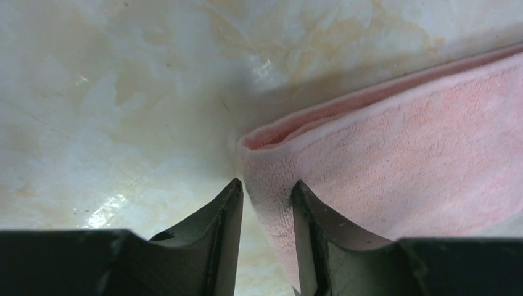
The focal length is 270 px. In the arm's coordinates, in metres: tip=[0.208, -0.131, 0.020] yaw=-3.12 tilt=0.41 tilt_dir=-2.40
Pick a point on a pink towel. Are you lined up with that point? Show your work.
Pink towel: pixel (404, 152)
Spot straight below the gripper: (265, 182)
Gap right in the picture ≈ 0.090 m
Gap up in the picture ≈ 0.004 m
Picture right, in the arm's axes = (cos(yaw), sin(yaw)) = (cos(-3.12), sin(-3.12)) = (-1.000, -0.022)
Picture up, in the arm's axes = (-sin(yaw), cos(yaw)) = (0.022, -1.000)
Move = gap right * picture right + gap up * picture up = 0.090 * (-1.000, -0.022) + 0.004 * (0.022, -1.000) = (-0.090, -0.006) m
New position = tip + move = (0.208, -0.131) + (-0.090, -0.006) = (0.118, -0.137) m
Distance to move = sqrt((-0.090)^2 + (-0.006)^2) = 0.090 m
Lined up (within 0.02 m)? 0.090 >= 0.02, so no
